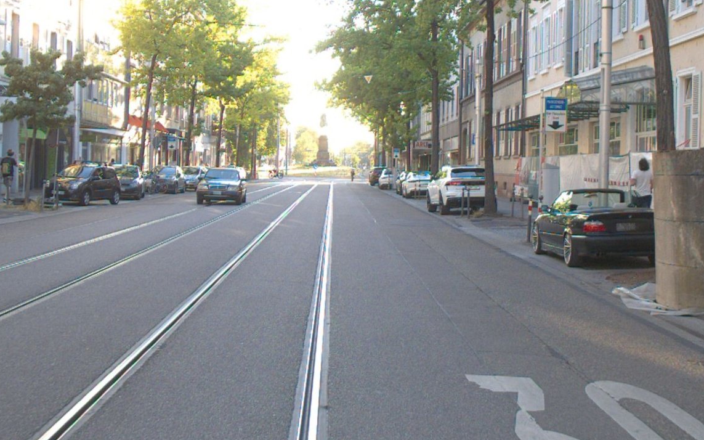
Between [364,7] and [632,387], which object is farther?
[364,7]

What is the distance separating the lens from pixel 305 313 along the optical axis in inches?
403

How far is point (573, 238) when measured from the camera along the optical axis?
17355 millimetres

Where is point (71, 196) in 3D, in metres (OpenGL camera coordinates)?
(-10.25, 0.81, -36.20)

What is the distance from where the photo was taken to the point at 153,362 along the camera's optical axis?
25.3 ft

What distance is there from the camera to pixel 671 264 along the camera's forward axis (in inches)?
480

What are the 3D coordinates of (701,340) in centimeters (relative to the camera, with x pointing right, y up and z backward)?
(333, -109, -959)

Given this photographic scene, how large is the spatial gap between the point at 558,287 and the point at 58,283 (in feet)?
21.3

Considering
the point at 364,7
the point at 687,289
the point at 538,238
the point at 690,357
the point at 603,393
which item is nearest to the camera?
the point at 603,393

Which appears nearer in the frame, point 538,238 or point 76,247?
point 76,247

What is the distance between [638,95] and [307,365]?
83.4 ft

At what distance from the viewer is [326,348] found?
8353 mm

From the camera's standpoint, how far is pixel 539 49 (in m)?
45.3

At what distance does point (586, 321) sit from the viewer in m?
10.5

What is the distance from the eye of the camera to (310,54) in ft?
165

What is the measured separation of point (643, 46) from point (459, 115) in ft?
143

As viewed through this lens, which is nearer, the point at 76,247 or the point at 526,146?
the point at 76,247

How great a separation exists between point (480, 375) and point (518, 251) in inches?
492

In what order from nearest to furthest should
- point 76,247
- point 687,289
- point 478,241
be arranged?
point 687,289 → point 76,247 → point 478,241

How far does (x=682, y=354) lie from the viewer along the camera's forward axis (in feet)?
28.7

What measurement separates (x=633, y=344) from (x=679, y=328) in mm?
1435

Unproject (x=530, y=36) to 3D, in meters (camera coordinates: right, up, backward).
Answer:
(8.52, 8.33, -47.16)

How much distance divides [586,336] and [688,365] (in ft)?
4.49
